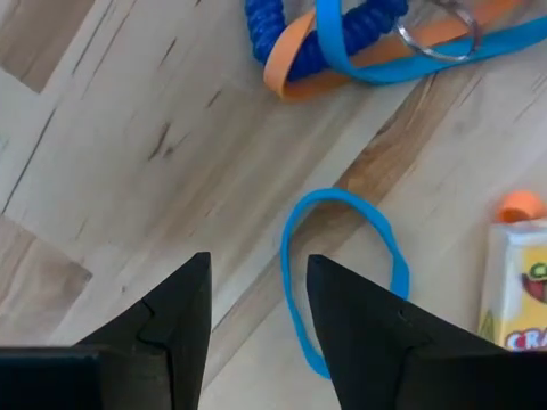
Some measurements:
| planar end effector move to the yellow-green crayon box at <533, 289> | 0.079 m to the right, then 0.003 m down |
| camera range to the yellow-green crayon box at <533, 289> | 0.105 m |
